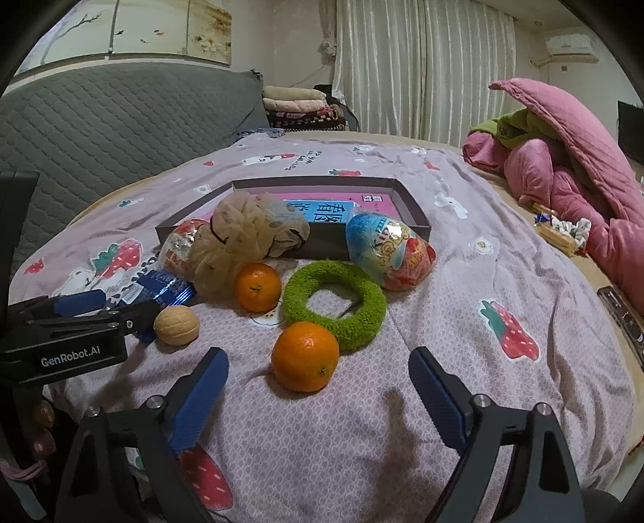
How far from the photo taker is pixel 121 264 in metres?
0.231

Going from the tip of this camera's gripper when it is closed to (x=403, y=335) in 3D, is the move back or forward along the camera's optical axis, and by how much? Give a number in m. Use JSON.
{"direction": "forward", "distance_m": 0.027}

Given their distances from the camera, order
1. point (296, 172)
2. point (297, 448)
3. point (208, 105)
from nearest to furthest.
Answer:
point (297, 448)
point (296, 172)
point (208, 105)

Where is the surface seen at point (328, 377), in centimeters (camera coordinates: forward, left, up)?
(12.5, -0.4, -5.2)

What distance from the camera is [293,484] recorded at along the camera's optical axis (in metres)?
0.091

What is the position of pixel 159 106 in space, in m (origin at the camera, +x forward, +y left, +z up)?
(0.666, 0.665, 0.725)

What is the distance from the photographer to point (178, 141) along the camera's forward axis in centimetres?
82.8

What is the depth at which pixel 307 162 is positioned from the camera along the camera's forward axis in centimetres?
61.1

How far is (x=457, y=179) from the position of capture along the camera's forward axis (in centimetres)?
51.7

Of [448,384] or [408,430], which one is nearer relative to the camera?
[448,384]

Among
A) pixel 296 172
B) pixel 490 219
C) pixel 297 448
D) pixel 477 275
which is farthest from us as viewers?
pixel 296 172

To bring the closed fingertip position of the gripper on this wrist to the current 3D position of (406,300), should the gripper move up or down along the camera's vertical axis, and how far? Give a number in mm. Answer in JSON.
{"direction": "up", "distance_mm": 22}

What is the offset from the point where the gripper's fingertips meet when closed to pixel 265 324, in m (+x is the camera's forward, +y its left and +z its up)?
(0.045, 0.041, 0.005)

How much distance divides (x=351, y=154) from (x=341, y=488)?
77.9 cm

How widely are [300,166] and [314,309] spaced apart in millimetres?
505

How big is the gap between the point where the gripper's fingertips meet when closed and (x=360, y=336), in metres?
0.030

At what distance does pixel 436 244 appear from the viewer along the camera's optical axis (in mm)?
241

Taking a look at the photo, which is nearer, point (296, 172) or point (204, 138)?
point (296, 172)

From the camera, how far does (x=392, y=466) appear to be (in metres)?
0.091

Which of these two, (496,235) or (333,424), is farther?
(496,235)

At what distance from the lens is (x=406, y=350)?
0.479 ft

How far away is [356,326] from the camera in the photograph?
0.148 m

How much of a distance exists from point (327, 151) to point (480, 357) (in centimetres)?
77.1

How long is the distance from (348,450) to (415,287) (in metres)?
0.132

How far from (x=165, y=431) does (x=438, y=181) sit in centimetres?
60.5

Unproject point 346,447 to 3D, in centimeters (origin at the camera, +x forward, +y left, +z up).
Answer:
(10.2, -1.3, -8.2)

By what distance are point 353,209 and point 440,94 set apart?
2778 mm
